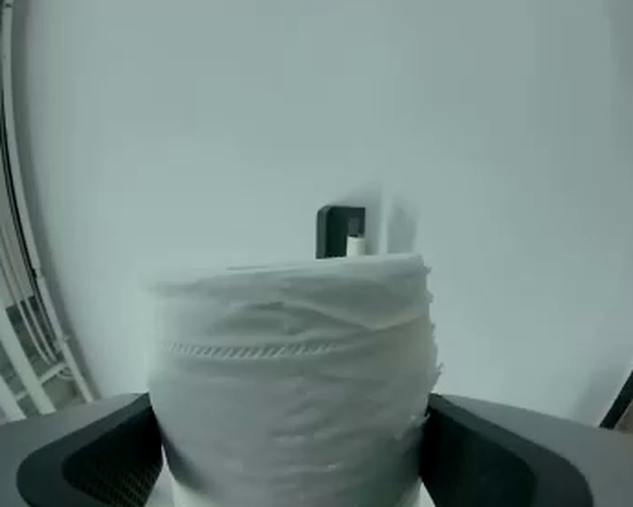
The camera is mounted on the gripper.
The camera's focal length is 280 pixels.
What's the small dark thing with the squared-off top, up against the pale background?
Unclear; a dark, bracket-like piece
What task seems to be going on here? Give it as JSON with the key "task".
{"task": "handling a roll of paper with a gripper"}
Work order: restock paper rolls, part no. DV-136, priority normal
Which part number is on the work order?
The work order lists part number DV-136.
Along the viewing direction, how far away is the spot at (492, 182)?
21.3 inches
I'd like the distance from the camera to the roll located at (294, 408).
2.7 inches
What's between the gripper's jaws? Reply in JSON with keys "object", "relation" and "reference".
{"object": "white roll", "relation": "between", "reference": "gripper jaws"}
